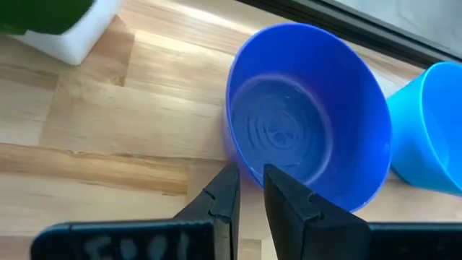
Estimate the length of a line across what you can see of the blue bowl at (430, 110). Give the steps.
Real size ≈ 10.0 cm
Edges: (424, 71), (424, 188)
Apparent size = 188 − 71 = 117 px
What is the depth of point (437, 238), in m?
0.036
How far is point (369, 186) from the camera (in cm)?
14.2
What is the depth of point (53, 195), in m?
0.120
